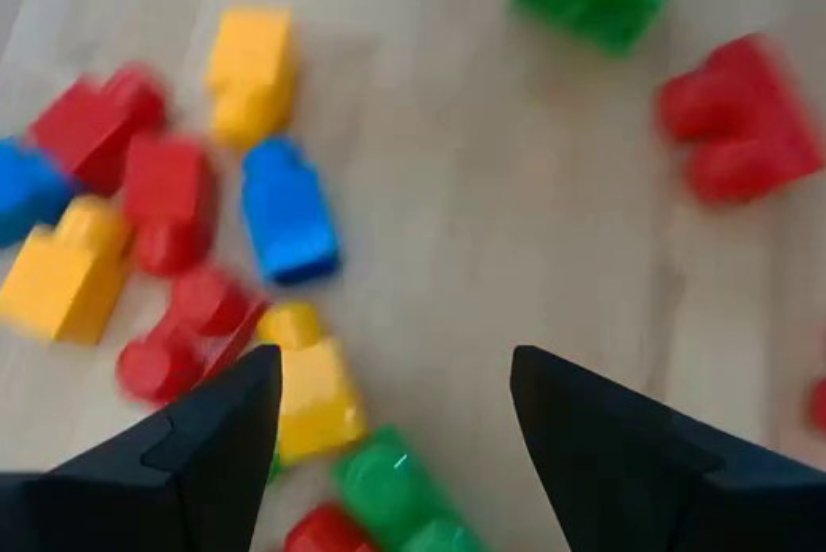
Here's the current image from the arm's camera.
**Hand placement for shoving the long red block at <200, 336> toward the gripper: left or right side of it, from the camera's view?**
left

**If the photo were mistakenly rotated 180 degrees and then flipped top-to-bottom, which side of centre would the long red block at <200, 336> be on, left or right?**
right

